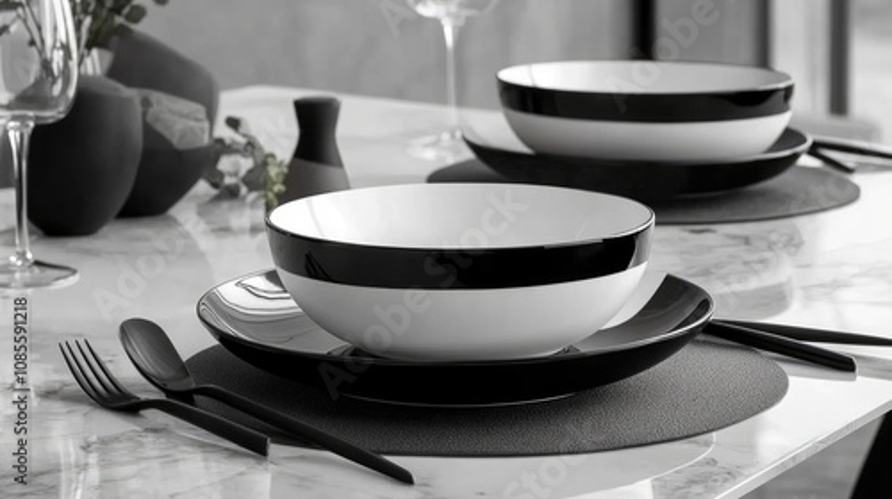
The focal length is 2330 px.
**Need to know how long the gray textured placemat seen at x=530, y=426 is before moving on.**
28.8cm

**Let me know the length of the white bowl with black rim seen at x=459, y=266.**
18.4cm

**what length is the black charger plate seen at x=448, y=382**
23.8cm

